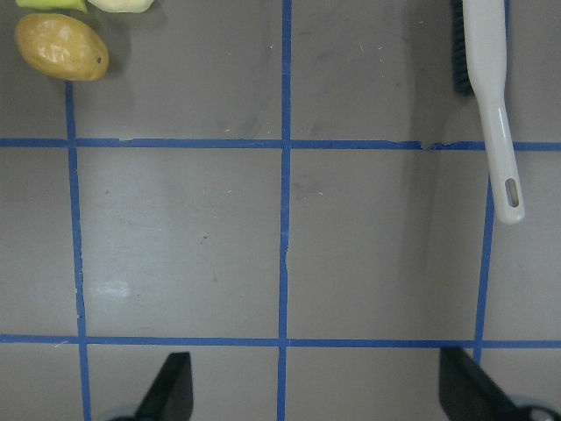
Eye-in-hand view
Q: Is the potato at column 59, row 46 thinner than 4 cm in width?
A: No.
Q: What is the camera-frame offset (left/right, up/down, forward/back) of the potato at column 59, row 46 relative to the brush handle at column 484, row 15? Answer in cm.
A: 41.2 cm to the left, 3.0 cm down and 0.1 cm forward.
